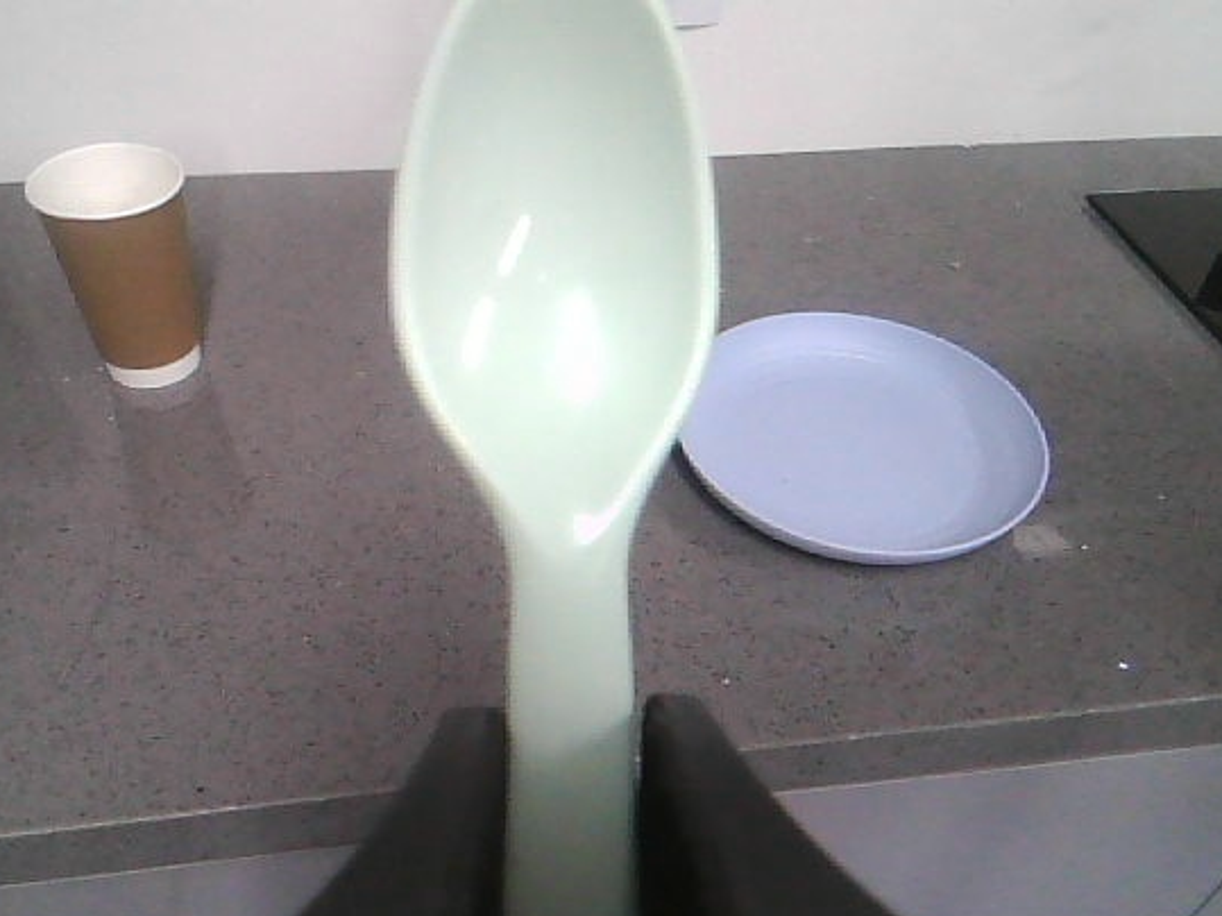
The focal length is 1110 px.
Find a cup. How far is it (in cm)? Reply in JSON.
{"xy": [105, 198], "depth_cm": 68.3}
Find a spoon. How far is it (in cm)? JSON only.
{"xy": [554, 232], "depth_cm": 15.2}
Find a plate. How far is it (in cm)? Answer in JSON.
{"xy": [855, 436], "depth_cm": 70.3}
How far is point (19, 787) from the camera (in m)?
0.512
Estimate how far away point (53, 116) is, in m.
0.870
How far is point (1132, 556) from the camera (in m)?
0.647
